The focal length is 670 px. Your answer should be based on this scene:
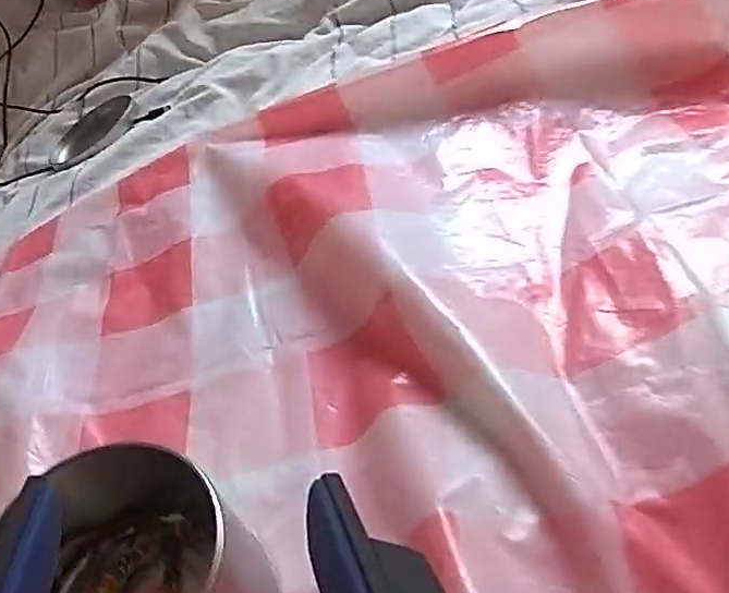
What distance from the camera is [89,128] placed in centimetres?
60.3

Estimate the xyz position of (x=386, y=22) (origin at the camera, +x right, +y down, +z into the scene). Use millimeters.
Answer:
(29, -240, 562)

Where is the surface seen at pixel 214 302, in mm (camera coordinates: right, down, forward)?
(-77, 3, 338)

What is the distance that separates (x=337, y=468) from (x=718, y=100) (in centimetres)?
27.3

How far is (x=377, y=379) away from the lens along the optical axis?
10.35 inches

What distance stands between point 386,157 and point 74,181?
301 mm

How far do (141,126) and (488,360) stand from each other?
1.438 feet

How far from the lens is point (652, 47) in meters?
0.337

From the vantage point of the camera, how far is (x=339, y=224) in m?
0.312

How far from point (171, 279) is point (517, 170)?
0.641 ft

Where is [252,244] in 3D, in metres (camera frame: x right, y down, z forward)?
(-0.060, -0.028, 0.357)

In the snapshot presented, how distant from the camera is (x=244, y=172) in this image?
0.391 metres

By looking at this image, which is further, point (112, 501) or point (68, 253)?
point (68, 253)

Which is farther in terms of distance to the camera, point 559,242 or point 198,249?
point 198,249

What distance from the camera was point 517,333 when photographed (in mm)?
245

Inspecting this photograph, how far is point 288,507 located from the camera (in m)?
0.239

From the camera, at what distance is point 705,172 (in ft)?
0.917

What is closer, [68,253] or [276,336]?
[276,336]

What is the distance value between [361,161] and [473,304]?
13.5 cm

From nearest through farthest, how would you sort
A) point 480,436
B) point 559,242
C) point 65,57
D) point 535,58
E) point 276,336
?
1. point 480,436
2. point 559,242
3. point 276,336
4. point 535,58
5. point 65,57

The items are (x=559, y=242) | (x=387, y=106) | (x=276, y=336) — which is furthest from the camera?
(x=387, y=106)

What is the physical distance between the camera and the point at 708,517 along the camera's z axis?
0.173 meters

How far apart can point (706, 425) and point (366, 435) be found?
4.85 inches
